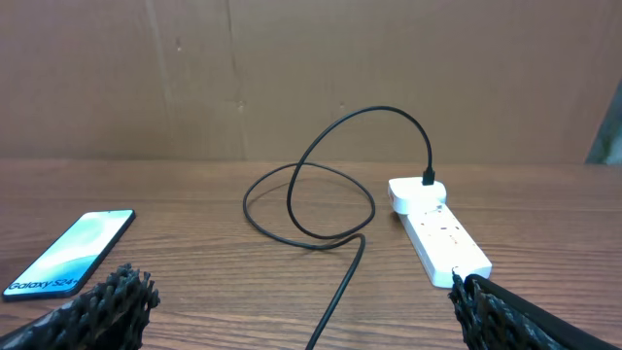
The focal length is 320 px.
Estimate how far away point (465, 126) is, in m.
0.577
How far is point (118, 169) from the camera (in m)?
0.623
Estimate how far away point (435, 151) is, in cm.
60.2
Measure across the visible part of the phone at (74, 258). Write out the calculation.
Physical size ≈ 15.4 cm
Edges: (33, 298), (125, 210)
Apparent size = √((125 - 33)² + (298 - 210)²) = 127 px
